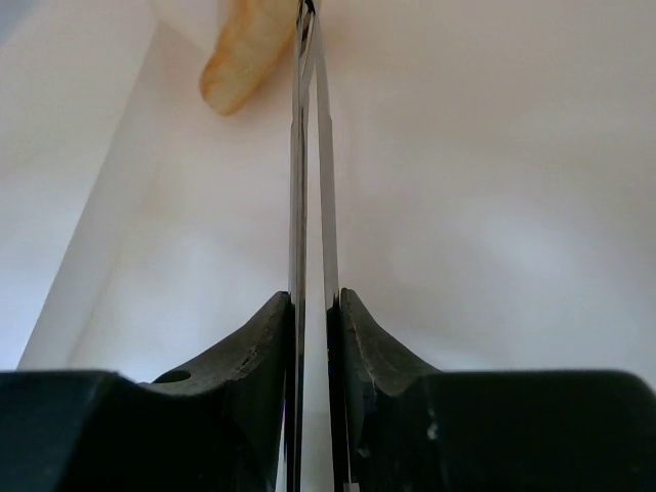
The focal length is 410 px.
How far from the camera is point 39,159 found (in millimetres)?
354

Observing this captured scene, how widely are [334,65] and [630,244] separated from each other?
0.204m

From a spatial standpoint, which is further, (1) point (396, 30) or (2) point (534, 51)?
(1) point (396, 30)

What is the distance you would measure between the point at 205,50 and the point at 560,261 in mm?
287

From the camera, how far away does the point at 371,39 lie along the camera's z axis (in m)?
0.267

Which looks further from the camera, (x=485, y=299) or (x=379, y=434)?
(x=485, y=299)

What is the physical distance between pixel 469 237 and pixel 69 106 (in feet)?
1.169

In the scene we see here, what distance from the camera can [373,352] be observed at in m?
0.089

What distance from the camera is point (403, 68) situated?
25.6 cm

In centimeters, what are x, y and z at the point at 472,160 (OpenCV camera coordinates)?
(8.1, -5.1, 23.1)

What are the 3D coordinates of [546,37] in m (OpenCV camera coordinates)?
(0.124, -0.121, 0.229)

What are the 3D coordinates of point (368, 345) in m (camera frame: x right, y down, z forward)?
(0.009, 0.022, 0.092)

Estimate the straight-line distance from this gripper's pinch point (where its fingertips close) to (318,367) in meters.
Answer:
0.096

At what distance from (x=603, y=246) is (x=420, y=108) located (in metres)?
0.126

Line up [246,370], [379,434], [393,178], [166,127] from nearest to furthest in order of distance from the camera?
[379,434] < [246,370] < [393,178] < [166,127]

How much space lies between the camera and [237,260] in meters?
0.271

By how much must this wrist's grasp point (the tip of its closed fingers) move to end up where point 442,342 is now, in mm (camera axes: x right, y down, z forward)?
(66, 32, 70)

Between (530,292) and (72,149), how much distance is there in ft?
1.206

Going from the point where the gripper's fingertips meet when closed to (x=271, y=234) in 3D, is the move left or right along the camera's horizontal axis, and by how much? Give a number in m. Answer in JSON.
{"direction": "left", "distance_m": 0.033}

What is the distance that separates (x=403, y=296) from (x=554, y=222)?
8.8 centimetres

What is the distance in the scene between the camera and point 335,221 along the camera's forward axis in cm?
25.0

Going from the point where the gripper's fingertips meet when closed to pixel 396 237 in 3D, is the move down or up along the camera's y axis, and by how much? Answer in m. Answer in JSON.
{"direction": "up", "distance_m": 0.026}

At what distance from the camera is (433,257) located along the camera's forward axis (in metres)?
0.229

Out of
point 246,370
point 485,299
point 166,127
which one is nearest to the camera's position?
point 246,370

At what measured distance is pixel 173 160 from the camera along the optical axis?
305 mm

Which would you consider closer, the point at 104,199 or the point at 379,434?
the point at 379,434

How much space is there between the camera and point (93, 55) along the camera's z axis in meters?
0.357
